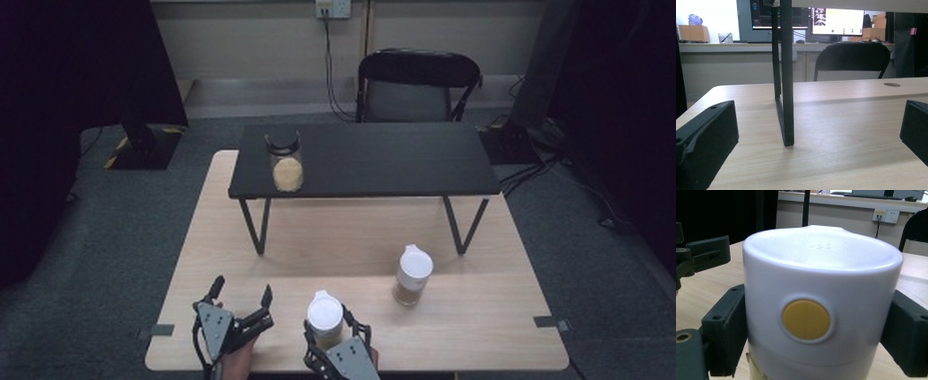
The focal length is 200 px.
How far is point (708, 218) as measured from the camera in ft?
4.572

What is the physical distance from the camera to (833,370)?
7.0 centimetres

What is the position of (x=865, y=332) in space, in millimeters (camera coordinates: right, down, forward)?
(22, 16, 69)

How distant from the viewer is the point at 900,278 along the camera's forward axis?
38.9 centimetres

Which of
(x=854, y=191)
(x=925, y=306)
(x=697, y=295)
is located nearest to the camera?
(x=697, y=295)

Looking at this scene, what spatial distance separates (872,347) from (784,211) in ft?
5.857

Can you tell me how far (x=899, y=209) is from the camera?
1.389 meters

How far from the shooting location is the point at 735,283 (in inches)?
12.53

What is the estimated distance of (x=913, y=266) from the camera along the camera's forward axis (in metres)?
0.461

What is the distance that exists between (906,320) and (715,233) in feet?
5.395

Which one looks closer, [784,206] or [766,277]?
[766,277]

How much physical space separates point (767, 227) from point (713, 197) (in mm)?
437

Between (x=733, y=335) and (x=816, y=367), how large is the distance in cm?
3.3

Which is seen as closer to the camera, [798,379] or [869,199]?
[798,379]

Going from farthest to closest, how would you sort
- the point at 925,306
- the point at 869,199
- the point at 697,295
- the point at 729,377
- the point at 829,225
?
the point at 829,225
the point at 869,199
the point at 925,306
the point at 697,295
the point at 729,377

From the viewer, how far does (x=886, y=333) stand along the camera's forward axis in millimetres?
86

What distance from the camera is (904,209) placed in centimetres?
138.1

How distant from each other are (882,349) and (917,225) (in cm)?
84.1

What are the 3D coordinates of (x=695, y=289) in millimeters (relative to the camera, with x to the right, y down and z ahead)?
(-164, 7, 290)

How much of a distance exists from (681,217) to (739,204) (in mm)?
431

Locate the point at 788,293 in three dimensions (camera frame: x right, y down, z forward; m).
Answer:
(-0.004, 0.003, 0.060)

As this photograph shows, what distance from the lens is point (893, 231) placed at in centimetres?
146.8

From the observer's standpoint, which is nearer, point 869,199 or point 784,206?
point 869,199
